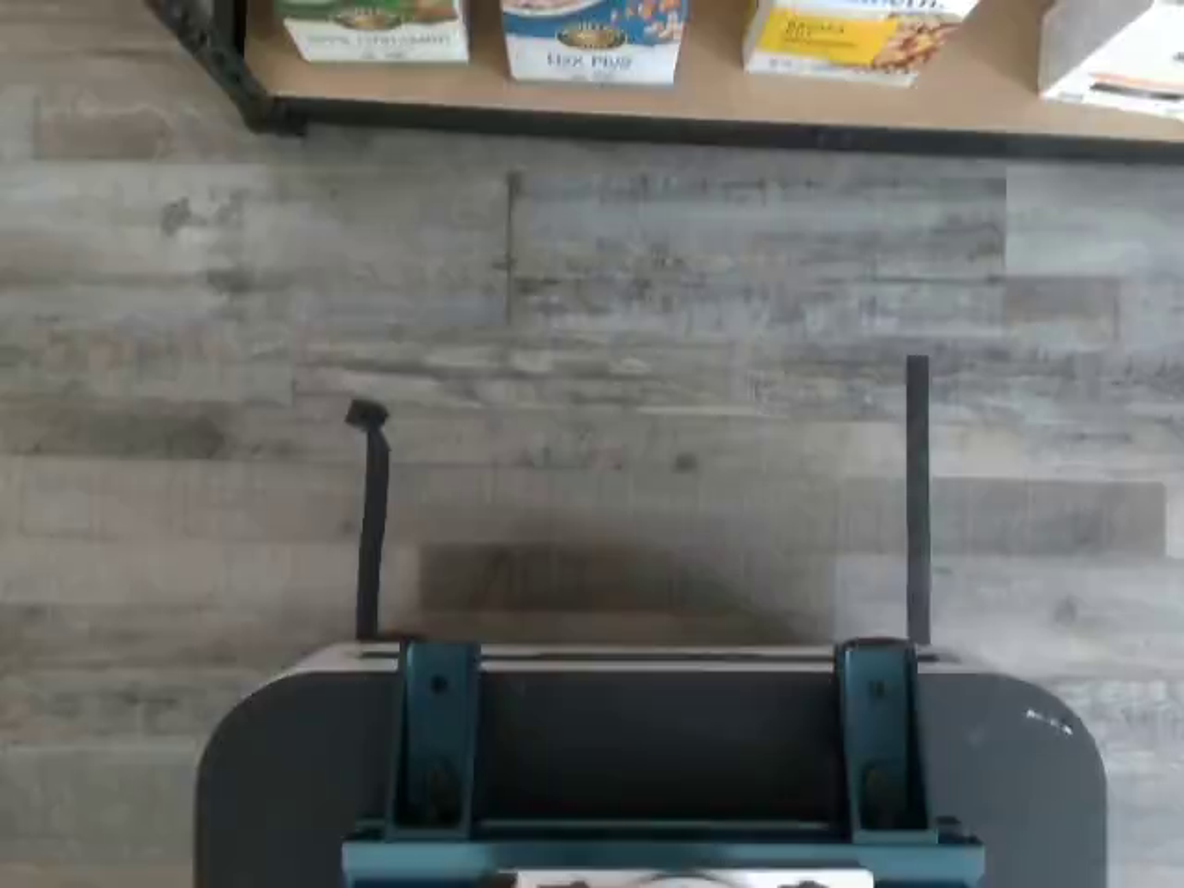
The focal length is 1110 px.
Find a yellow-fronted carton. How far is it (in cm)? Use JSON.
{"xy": [881, 41], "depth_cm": 78.9}
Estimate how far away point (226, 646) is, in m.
0.942
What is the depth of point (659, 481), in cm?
94.5
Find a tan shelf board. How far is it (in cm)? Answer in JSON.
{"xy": [981, 84], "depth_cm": 87.8}
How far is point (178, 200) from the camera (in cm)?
94.5
